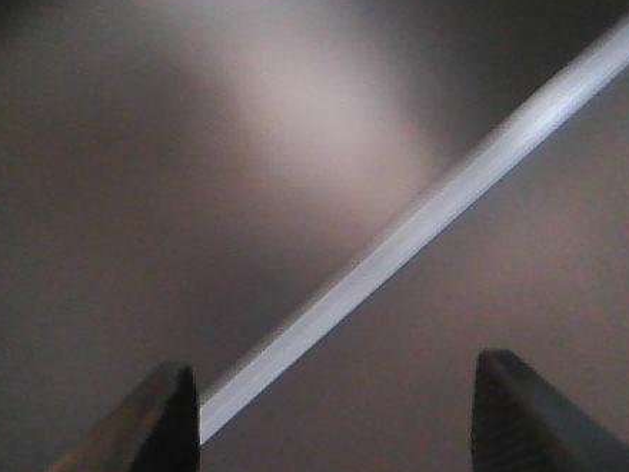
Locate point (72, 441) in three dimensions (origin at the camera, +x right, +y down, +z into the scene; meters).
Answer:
(-0.172, 0.146, 0.508)

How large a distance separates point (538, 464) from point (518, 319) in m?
0.377

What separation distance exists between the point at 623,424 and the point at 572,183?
0.153 meters

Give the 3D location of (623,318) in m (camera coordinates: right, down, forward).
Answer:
(0.193, 0.051, 0.434)

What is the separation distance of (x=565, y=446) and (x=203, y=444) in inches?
16.52

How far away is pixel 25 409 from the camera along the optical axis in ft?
1.598

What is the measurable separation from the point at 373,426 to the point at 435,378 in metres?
0.051

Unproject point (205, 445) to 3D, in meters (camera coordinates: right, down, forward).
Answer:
(-0.073, 0.141, 0.477)

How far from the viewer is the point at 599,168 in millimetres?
456

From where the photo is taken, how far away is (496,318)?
0.455m

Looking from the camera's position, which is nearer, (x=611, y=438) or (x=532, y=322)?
(x=611, y=438)

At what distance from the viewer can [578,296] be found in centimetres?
44.4

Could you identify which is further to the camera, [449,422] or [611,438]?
[449,422]

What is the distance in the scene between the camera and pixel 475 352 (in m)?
0.452

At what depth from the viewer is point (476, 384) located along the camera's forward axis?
0.389ft

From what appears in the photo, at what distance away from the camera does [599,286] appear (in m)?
0.442

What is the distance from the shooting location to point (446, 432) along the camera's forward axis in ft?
1.470

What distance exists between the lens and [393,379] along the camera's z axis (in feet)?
1.519

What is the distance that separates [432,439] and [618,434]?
111 mm

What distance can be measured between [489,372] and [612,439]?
0.083 ft

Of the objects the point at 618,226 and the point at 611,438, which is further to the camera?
the point at 618,226
